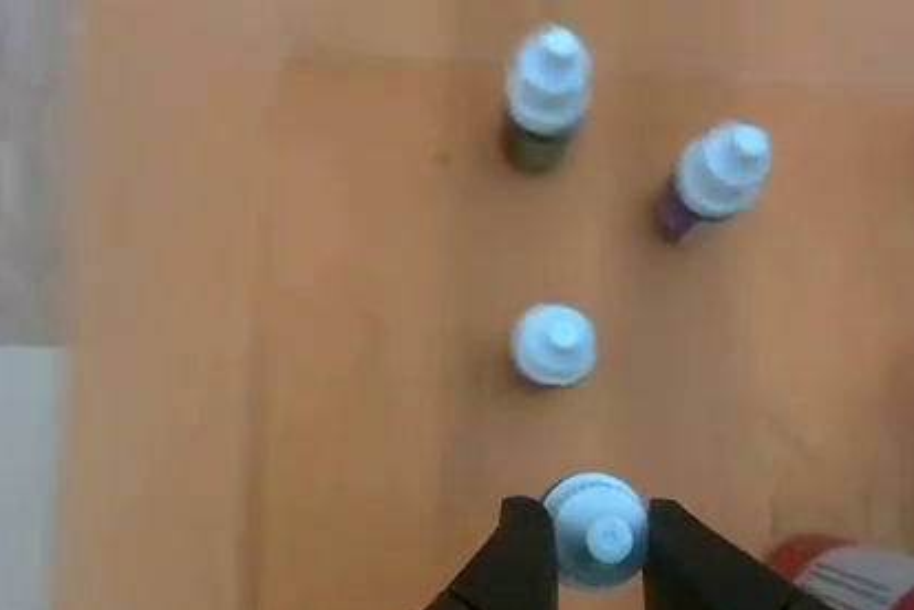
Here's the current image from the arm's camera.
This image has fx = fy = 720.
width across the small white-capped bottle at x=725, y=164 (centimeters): 1.9
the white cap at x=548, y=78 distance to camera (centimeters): 15.1
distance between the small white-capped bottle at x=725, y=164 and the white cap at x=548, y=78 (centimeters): 4.2
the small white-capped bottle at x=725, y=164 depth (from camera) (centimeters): 15.6
